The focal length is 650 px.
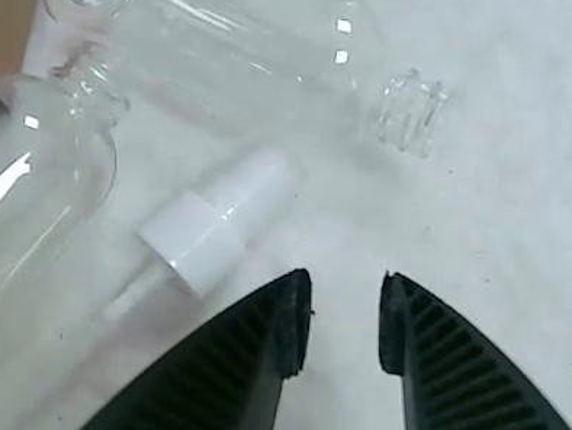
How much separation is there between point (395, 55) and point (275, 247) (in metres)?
0.073

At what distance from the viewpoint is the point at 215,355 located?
112 millimetres

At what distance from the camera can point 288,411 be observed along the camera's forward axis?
0.513 feet

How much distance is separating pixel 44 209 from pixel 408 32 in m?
0.120

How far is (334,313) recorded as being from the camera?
16.6 centimetres

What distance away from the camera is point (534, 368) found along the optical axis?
0.154m

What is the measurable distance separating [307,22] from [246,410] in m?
0.143

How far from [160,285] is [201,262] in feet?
0.070

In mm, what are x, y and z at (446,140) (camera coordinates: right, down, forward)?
(46, -22, 185)

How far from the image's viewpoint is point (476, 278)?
0.543ft

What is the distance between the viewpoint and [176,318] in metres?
0.171

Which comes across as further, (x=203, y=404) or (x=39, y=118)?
(x=39, y=118)

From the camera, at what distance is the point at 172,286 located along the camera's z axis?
0.175 metres

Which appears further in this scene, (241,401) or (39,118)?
(39,118)

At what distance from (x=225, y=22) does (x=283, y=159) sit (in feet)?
0.198

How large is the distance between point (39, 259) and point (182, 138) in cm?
5.1

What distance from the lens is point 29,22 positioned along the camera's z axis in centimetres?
21.1

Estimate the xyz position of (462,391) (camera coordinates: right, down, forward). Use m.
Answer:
(0.027, 0.027, 0.099)

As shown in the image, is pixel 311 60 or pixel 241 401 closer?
pixel 241 401

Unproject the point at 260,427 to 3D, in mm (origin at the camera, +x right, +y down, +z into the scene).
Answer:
(-4, 36, 111)

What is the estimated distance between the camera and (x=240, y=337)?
0.118m
